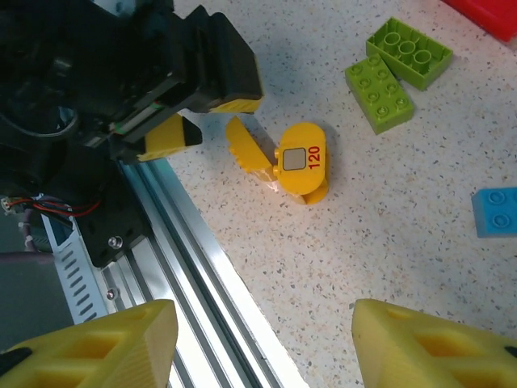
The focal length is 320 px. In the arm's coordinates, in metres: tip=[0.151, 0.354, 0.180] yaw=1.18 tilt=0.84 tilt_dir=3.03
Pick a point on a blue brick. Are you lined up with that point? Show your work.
Blue brick: pixel (492, 211)
Where the gripper would land if it went straight down: (329, 310)
Offset right in the image ≈ 0.117 m
Offset up in the image ≈ 0.062 m
Image right, in the arm's axes = (cos(yaw), sin(yaw)) = (cos(1.18), sin(1.18)) = (0.381, 0.925)
Image up, in the arm's axes = (-sin(yaw), cos(yaw)) = (-0.925, 0.381)
Move = offset right × image right + offset up × image up = 0.117 × (0.381, 0.925) + 0.062 × (-0.925, 0.381) = (-0.013, 0.132) m
New position = tip + move = (0.151, 0.354) + (-0.013, 0.132) = (0.138, 0.486) m
Length of the move = √((-0.013)² + 0.132²) = 0.133 m
Lined up (within 0.02 m)? 0.133 ≥ 0.02, so no
